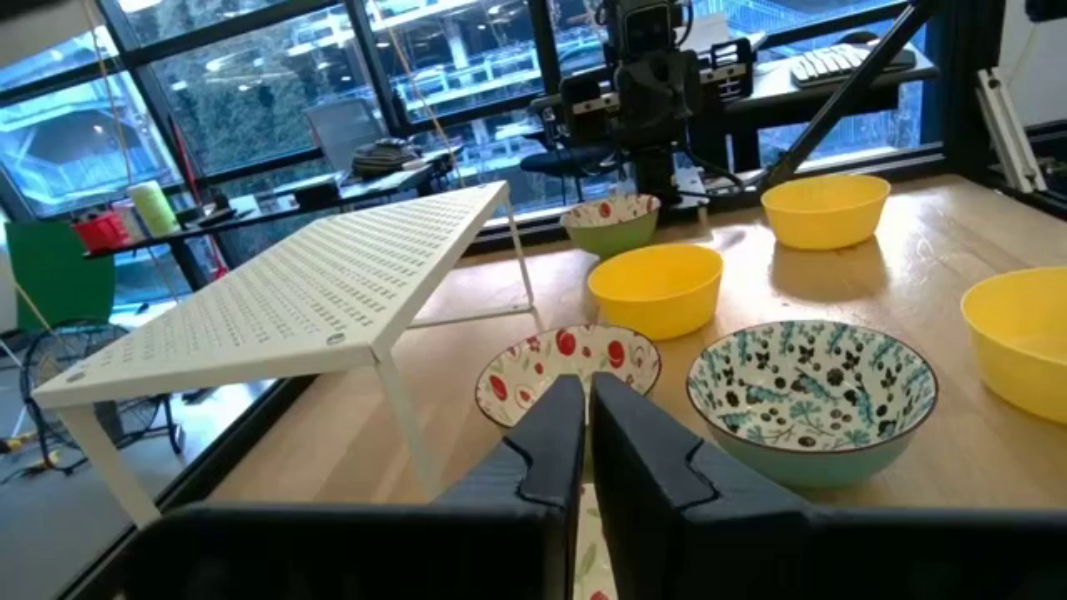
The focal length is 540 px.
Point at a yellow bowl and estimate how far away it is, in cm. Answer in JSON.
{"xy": [664, 302], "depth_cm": 43.5}
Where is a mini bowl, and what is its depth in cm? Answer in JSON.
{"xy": [812, 390], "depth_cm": 32.8}
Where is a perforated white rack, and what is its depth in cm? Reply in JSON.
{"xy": [309, 314], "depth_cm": 31.1}
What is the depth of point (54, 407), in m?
0.301
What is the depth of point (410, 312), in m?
0.295
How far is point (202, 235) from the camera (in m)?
2.115
